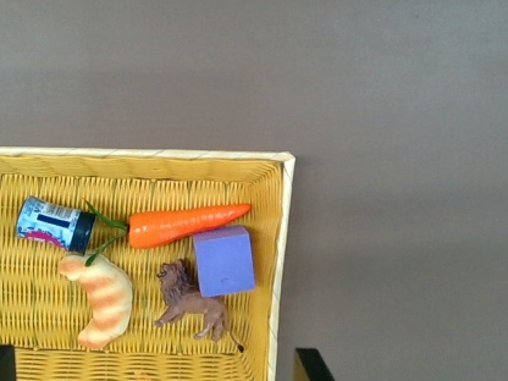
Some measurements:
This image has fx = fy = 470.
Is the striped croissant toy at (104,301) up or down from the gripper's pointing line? down
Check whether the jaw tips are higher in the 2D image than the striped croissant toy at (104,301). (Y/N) N
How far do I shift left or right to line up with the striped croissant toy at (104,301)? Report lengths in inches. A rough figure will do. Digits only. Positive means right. -3
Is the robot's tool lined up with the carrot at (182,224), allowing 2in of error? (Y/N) Y
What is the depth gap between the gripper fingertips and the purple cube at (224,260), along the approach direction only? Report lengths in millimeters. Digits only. 337
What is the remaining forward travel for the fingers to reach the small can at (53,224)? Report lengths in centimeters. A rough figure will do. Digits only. 35
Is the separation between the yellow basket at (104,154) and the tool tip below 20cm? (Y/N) N
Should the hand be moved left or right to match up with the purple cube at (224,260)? right
